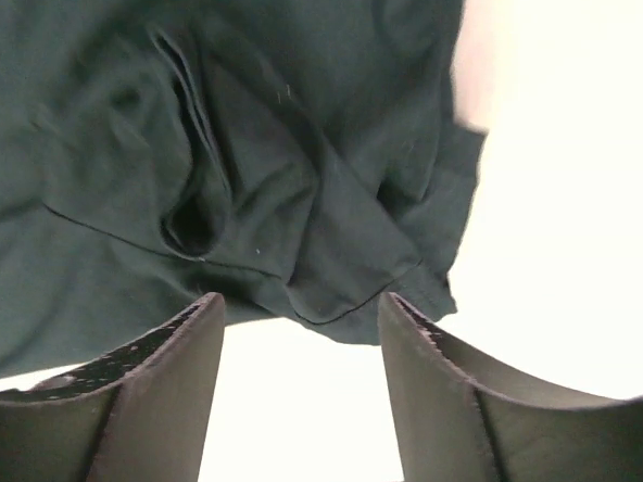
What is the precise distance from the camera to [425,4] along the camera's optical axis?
188mm

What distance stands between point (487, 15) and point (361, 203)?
0.106 meters

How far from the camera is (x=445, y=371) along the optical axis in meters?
0.082

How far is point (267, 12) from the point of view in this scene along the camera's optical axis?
7.53 inches

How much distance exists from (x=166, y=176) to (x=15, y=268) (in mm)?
116

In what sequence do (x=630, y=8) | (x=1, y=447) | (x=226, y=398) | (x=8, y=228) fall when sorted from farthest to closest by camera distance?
(x=226, y=398) → (x=8, y=228) → (x=630, y=8) → (x=1, y=447)

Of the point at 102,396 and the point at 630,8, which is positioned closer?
the point at 102,396

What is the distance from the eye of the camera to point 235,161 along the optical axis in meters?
0.205

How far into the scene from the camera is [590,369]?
0.285m

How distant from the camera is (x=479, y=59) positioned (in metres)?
0.208

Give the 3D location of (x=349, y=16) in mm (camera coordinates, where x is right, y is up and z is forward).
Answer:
(12, 100, 189)

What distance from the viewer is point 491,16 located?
0.658 feet

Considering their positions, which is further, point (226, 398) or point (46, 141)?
point (226, 398)

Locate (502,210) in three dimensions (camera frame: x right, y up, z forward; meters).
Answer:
(0.101, 0.017, 0.239)

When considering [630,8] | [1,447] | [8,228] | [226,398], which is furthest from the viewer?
[226,398]

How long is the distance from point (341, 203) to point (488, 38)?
0.105 metres

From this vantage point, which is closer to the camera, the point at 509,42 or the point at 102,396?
the point at 102,396

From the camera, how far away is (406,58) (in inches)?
7.73

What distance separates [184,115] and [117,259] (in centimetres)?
9.5

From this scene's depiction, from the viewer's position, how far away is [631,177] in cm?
23.3

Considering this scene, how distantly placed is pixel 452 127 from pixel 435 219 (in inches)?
1.95

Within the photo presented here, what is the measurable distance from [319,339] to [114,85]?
0.183 metres

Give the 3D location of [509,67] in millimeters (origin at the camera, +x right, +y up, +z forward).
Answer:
(92, 85, 210)
